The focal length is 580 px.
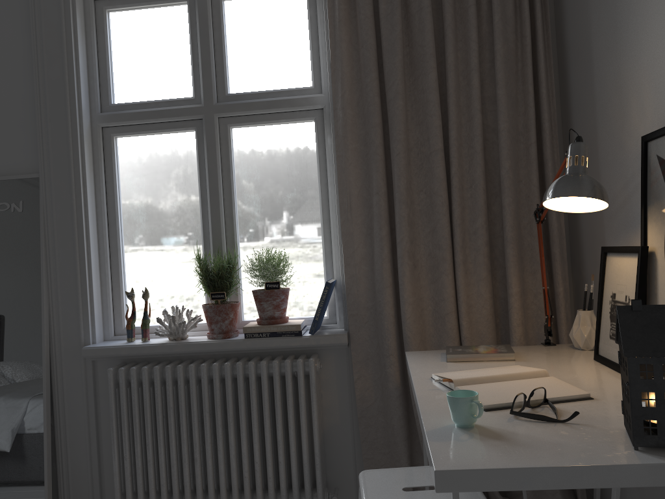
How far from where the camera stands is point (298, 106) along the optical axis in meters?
2.42

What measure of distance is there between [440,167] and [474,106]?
270 millimetres

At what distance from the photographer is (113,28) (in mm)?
2540

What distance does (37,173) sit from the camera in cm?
242

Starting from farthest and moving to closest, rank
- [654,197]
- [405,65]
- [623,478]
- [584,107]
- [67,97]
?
1. [67,97]
2. [405,65]
3. [584,107]
4. [654,197]
5. [623,478]

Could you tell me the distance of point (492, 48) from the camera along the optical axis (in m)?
2.22

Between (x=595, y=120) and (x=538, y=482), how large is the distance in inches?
54.8

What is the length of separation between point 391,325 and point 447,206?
0.49 metres

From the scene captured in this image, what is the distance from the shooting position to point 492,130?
2.22 m

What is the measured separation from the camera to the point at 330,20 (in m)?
2.25

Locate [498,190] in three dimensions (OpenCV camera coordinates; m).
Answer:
(0.64, -0.22, 2.22)

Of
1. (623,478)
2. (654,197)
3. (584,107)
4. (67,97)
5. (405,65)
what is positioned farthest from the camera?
(67,97)

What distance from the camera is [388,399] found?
2.18 meters

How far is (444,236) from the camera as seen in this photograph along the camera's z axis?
2.16 m

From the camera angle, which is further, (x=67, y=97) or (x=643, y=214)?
(x=67, y=97)

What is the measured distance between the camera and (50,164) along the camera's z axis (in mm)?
2411

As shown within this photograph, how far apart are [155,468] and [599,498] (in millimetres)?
1643

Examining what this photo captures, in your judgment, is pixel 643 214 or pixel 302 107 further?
pixel 302 107

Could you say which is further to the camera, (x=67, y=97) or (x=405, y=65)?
(x=67, y=97)

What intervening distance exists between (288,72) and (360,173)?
1.97 ft

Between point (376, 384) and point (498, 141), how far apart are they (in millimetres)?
1051

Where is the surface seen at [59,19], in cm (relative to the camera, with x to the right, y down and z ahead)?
(-114, -95, 241)

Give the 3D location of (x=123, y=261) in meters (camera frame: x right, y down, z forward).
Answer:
(-0.92, 0.06, 2.53)
